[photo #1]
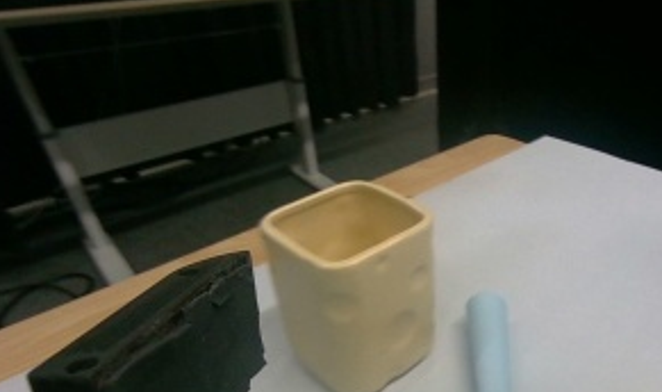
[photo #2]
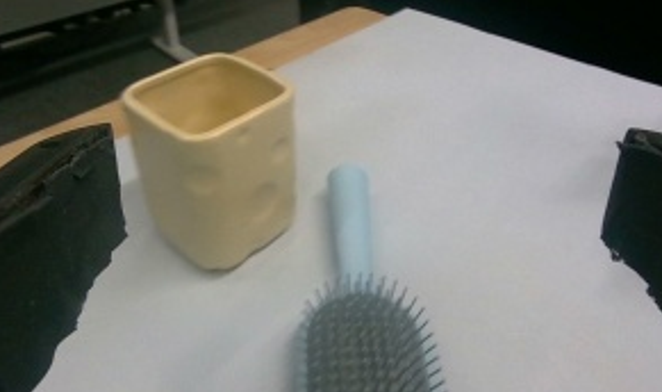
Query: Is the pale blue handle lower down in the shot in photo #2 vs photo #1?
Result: No
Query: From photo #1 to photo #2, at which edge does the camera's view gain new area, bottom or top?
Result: Bottom
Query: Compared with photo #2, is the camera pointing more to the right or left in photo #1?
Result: Left
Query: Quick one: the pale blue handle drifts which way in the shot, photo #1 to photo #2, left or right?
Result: Left
